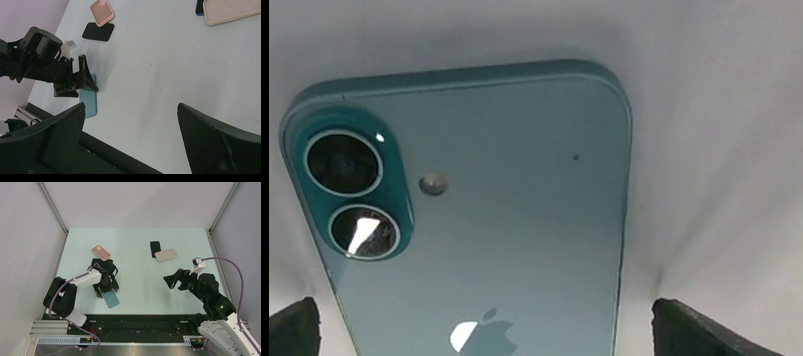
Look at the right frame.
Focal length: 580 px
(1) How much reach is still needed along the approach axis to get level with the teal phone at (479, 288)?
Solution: 0.3 inches
